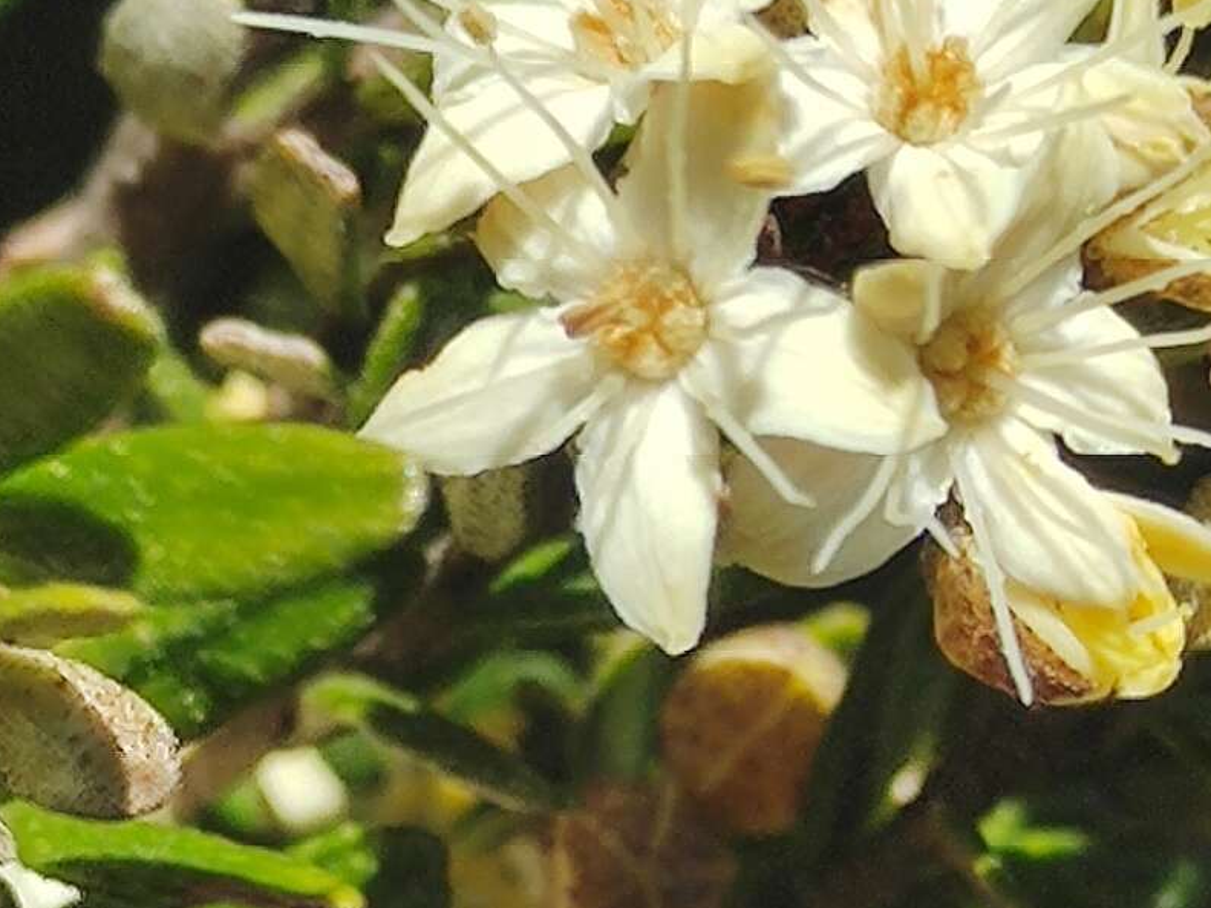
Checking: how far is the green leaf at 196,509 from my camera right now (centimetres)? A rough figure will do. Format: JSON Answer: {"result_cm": 10}
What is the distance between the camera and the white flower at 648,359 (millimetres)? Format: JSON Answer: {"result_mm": 107}
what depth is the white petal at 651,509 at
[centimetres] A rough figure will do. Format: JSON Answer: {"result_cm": 11}
